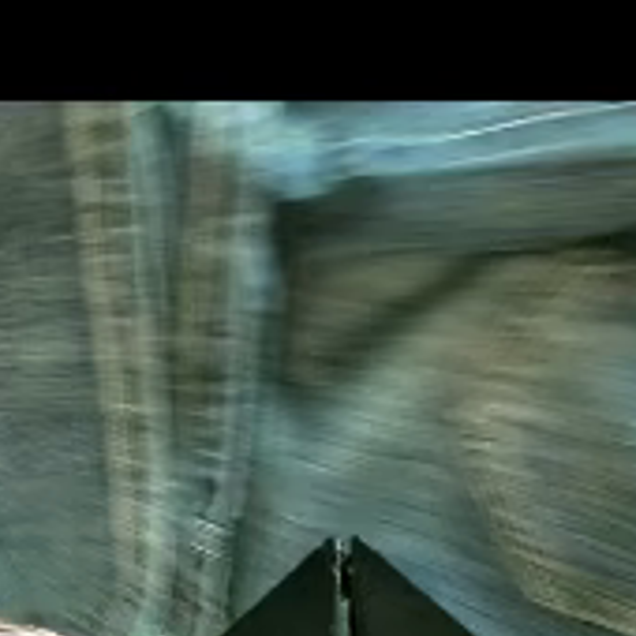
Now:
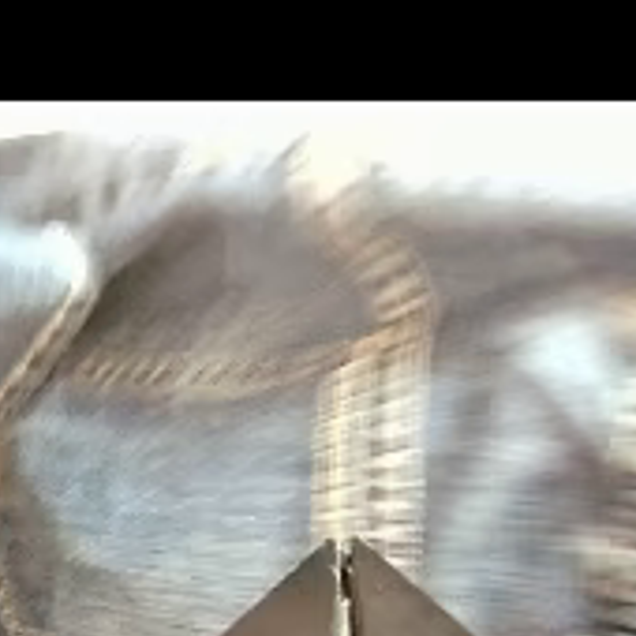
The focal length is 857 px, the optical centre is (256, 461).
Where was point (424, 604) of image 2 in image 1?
on the gripper
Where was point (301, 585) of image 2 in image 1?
on the gripper
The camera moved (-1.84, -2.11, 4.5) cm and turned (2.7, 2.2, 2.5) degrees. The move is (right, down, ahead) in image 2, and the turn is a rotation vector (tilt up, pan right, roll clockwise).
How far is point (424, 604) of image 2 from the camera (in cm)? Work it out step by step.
Match in image 1: it moves with the camera, so can't triangulate
Depth by eye ≈ 12.9 cm
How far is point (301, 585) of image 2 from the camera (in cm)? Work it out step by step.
Match in image 1: it moves with the camera, so can't triangulate
Depth by eye ≈ 13.8 cm
